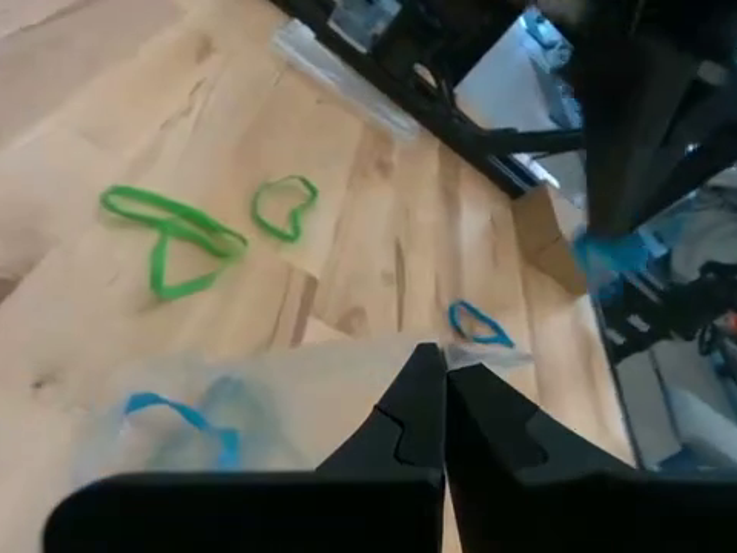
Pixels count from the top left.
lens-to-point (x=29, y=524) distance = 17.7 centimeters.
deeper object, point (x=241, y=446) vs point (x=22, y=435) = Point (x=241, y=446).
estimated depth of point (x=352, y=409) = 29.3 centimeters.
point (x=341, y=261) to point (x=163, y=386) depth separation = 12.7 centimeters.
point (x=720, y=49) z-depth = 18.8 centimeters.
